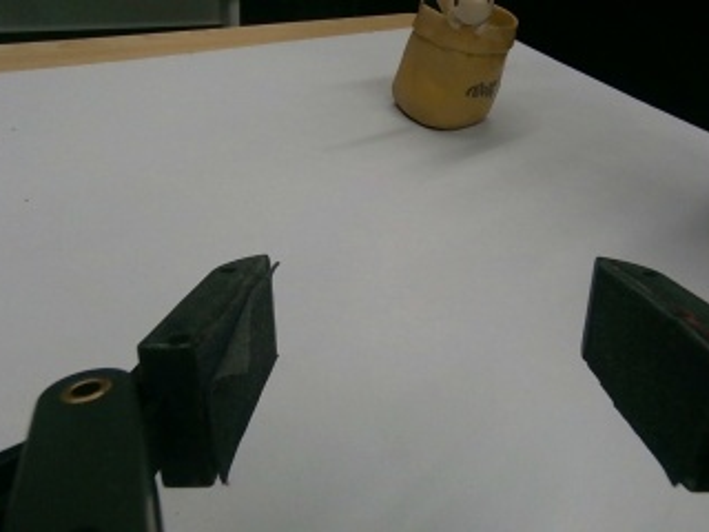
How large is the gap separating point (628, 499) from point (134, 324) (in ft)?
0.680

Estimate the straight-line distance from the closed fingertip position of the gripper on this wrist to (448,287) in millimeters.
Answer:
138

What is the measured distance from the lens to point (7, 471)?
61 mm

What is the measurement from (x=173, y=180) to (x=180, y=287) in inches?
3.34

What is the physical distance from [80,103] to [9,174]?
85mm

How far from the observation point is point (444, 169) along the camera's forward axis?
0.333 m

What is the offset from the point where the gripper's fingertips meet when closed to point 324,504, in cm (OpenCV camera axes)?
(-2.6, 7.2, 4.8)

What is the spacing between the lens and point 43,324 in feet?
0.648

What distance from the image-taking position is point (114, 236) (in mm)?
240

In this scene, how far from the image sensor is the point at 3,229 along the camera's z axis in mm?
232

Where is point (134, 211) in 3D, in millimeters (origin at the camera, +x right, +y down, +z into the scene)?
(-113, -28, 254)

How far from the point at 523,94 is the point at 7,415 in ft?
1.516

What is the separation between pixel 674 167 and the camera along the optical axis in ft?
1.299

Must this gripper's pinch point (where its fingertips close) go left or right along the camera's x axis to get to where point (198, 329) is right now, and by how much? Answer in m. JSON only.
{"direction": "left", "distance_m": 0.039}

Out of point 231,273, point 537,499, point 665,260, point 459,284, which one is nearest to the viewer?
point 231,273

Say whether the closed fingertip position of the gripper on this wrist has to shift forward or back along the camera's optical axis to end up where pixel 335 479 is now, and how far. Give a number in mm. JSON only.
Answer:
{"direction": "forward", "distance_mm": 55}

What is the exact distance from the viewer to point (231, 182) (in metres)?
0.285

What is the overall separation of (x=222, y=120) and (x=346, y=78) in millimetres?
136

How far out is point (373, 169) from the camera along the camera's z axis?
31.9 centimetres

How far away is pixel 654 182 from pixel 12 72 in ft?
1.564

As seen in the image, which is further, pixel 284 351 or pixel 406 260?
pixel 406 260

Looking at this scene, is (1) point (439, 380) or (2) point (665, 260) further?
(2) point (665, 260)

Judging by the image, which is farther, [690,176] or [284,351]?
[690,176]

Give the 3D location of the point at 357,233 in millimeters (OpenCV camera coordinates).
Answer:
(2, -18, 268)

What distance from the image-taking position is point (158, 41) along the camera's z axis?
462mm

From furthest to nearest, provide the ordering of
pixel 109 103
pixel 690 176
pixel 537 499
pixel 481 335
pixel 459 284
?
pixel 690 176 → pixel 109 103 → pixel 459 284 → pixel 481 335 → pixel 537 499

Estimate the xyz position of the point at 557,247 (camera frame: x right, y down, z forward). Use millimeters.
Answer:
(125, -12, 288)
